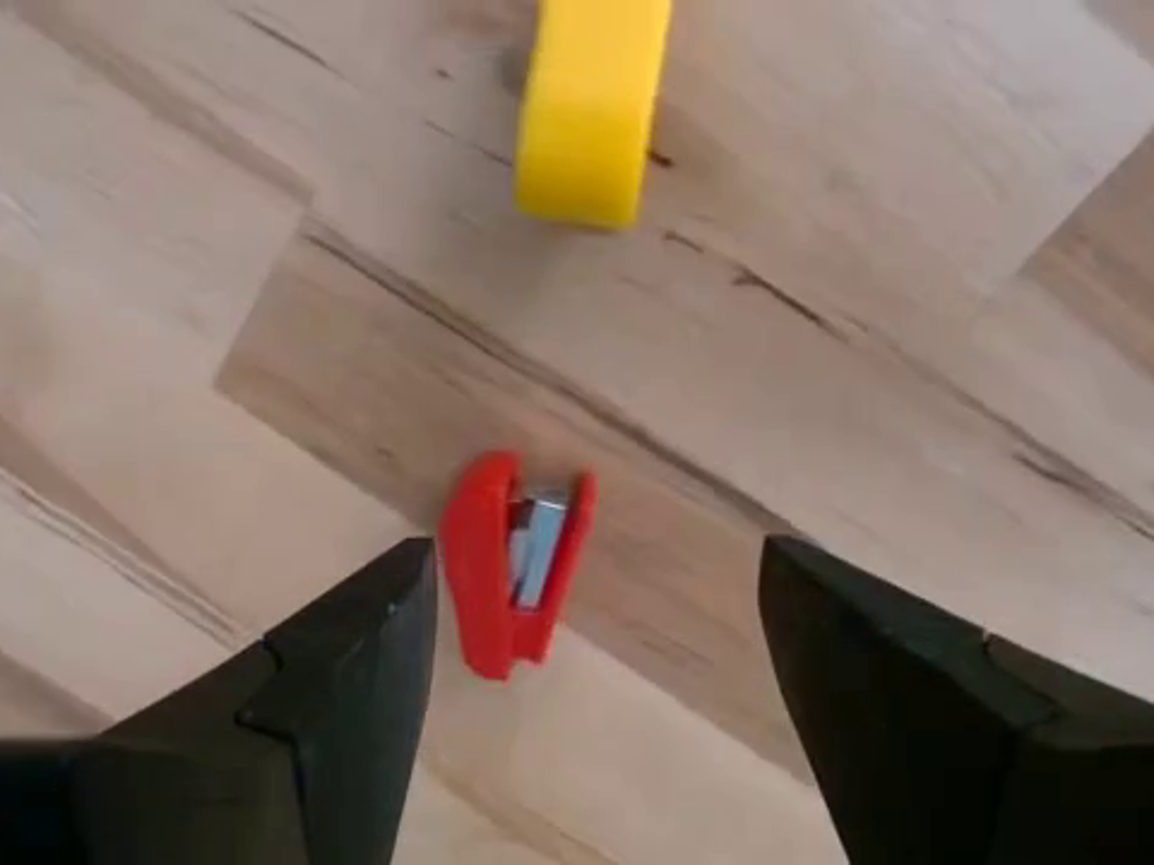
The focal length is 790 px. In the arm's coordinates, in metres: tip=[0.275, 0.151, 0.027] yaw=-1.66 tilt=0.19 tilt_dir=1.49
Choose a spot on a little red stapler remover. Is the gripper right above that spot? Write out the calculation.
Little red stapler remover: pixel (515, 558)
Going straight down, the gripper lands at: (630, 462)
Error right in the picture ~ -0.019 m
Error up in the picture ~ -0.013 m
Picture right, in the arm's axes = (cos(yaw), sin(yaw)) = (cos(-1.66), sin(-1.66)) = (-0.089, -0.996)
Picture up, in the arm's axes = (-sin(yaw), cos(yaw)) = (0.996, -0.089)
Move = error right * picture right + error up * picture up = -0.019 * (-0.089, -0.996) + (-0.013) * (0.996, -0.089) = (-0.011, 0.020) m
New position = tip + move = (0.275, 0.151) + (-0.011, 0.020) = (0.264, 0.171) m
Distance to move = sqrt((-0.011)**2 + 0.020**2) = 0.023 m
Lined up (within 0.02 m)? 0.023 >= 0.02, so no
